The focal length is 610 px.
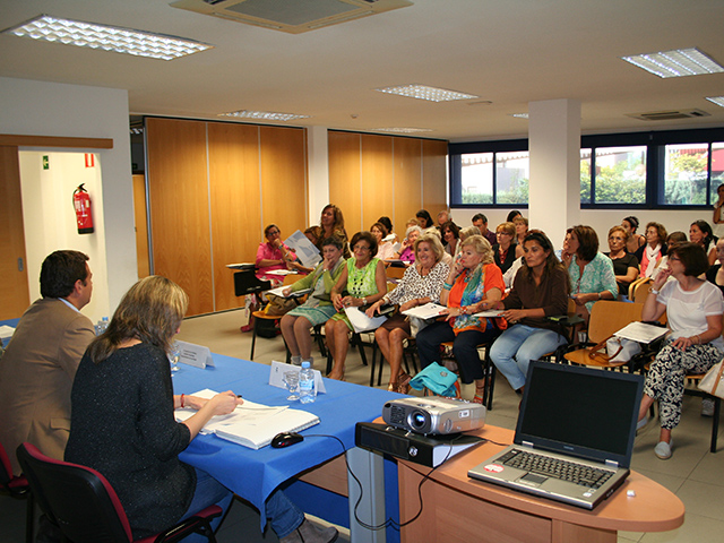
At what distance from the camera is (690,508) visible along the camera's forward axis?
125 inches

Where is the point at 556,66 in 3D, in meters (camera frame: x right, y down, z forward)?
(1.73, -1.83, 5.41)

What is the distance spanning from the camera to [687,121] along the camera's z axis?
10875 mm

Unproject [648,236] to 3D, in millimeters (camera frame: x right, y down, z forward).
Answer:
(3609, -434, 7648)

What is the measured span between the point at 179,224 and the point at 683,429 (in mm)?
6713

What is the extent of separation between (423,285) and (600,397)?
10.5 ft

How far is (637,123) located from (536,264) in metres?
7.97

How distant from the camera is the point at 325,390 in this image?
9.64 ft

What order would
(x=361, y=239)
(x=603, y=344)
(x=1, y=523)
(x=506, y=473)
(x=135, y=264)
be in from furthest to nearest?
(x=135, y=264) → (x=361, y=239) → (x=603, y=344) → (x=1, y=523) → (x=506, y=473)

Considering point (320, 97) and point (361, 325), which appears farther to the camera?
point (320, 97)

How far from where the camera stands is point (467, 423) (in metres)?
2.32

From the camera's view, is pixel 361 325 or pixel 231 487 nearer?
pixel 231 487

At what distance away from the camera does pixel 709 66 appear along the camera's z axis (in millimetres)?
5688

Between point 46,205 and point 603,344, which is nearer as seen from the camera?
point 603,344

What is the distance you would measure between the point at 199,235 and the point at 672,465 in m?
6.86

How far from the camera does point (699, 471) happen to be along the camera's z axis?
3607 millimetres

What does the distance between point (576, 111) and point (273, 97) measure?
383 centimetres

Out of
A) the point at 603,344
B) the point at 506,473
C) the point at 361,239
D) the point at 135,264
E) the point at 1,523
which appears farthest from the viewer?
the point at 135,264

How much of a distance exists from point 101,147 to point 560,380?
17.7 feet

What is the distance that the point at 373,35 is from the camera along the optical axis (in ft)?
13.7

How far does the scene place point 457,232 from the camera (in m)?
8.48

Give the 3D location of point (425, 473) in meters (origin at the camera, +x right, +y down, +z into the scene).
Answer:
(0.22, 0.71, 2.14)

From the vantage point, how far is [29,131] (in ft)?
18.7
